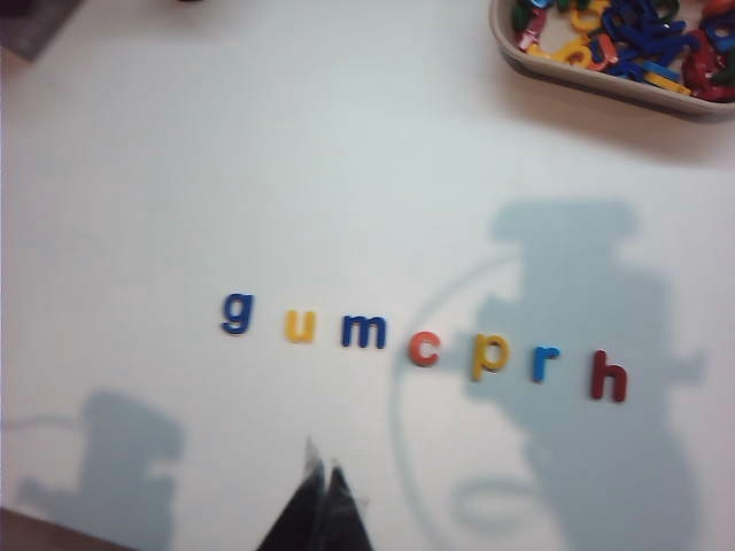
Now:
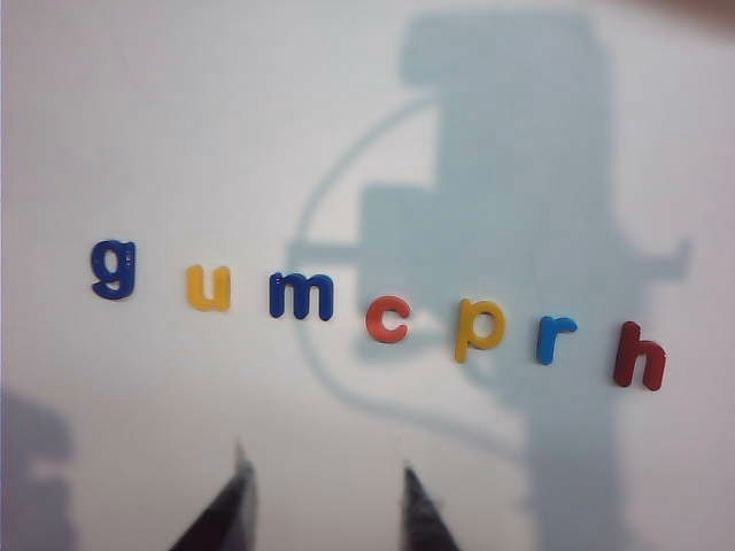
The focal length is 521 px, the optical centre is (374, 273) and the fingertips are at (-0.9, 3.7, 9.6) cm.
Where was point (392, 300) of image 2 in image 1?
[428, 335]
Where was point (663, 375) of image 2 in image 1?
[626, 391]
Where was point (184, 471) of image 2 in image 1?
[265, 466]
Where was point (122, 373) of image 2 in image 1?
[231, 389]
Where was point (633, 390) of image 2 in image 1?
[604, 403]
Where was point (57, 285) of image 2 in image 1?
[196, 325]
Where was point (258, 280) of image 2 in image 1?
[335, 321]
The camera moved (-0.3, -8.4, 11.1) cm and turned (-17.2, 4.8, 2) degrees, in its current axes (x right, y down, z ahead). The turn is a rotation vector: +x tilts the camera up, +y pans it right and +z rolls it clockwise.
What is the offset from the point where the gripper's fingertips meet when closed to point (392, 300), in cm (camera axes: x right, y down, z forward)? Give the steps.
Match in image 1: (428, 335)
Lens distortion: small
With the camera's turn undone = (428, 335) rotated by (17.2, -4.8, -2) degrees = (384, 176)
Disparity in y = 176 − 300 = -124 px
Pixels from centre = 176 − 273 = -97 px
Depth = (focal length × move down − pixels from centre × move ahead) / disparity = (521 × (-8.4) − (-97) × 11.1) / (-124) = (-4376.4 − (-1076.7)) / (-124) = -3299.7 / (-124) = 26.6 cm
Right of the camera = (x − centre x) × depth / focal length = (392 − 374) × 26.6 / 521 = 0.9 cm
Down from the camera = (y − centre y) × depth / focal length = (300 − 273) × 26.6 / 521 = 1.4 cm
Offset = (right, down, depth) − fingertips = (0.9, 1.4, 26.6) − (-0.9, 3.7, 9.6) = (1.8, -2.3, 17.0) cm
Would the fingertips close on that exact spot? no
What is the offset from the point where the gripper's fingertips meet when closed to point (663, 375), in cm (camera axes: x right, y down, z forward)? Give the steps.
Match in image 1: (626, 391)
Lens distortion: small
With the camera's turn undone = (626, 391) rotated by (17.2, -4.8, -2) degrees = (571, 224)
Disparity in y = 224 − 375 = -151 px
Pixels from centre = 224 − 273 = -49 px
Depth = (focal length × move down − pixels from centre × move ahead) / disparity = (521 × (-8.4) − (-49) × 11.1) / (-151) = (-4376.4 − (-543.9)) / (-151) = -3832.5 / (-151) = 25.4 cm
Right of the camera = (x − centre x) × depth / focal length = (663 − 374) × 25.4 / 521 = 14.1 cm
Down from the camera = (y − centre y) × depth / focal length = (375 − 273) × 25.4 / 521 = 5.0 cm
Offset = (right, down, depth) − fingertips = (14.1, 5.0, 25.4) − (-0.9, 3.7, 9.6) = (15.0, 1.3, 15.8) cm
Would the fingertips close on that exact spot? no
